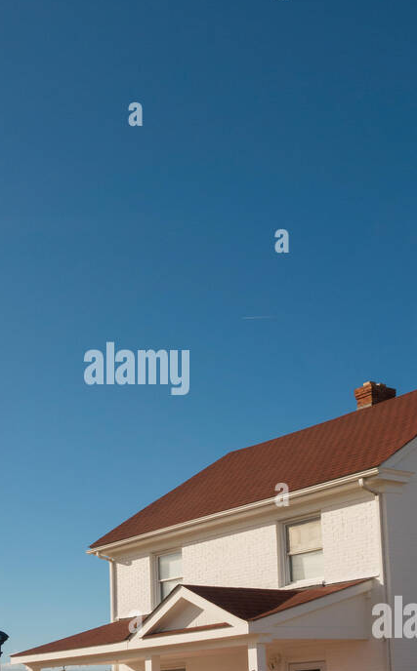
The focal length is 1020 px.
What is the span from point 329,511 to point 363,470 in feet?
5.26

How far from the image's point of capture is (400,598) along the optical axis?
18553mm

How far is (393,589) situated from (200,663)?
536cm

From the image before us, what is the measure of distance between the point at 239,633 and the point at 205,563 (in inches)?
251

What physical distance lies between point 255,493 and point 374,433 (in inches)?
113

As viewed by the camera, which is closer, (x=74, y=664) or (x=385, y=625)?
(x=385, y=625)

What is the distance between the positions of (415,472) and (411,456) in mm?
305

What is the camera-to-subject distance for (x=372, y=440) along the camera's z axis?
20.6m

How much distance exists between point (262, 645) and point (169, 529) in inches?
280

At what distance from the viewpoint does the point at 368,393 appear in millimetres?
25410

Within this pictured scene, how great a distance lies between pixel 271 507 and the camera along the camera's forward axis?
68.5ft

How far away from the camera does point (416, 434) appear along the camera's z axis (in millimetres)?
19215

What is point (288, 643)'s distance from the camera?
19273 mm

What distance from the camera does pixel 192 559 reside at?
76.5 ft

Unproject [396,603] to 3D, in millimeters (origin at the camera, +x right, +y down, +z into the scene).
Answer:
(3379, 4840, 18415)

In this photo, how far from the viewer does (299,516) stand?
20676 mm

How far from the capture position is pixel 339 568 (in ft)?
63.3

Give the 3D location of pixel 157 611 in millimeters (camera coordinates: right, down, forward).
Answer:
(-948, 5219, 18945)

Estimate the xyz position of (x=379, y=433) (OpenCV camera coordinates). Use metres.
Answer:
(3.46, 2.01, 21.00)
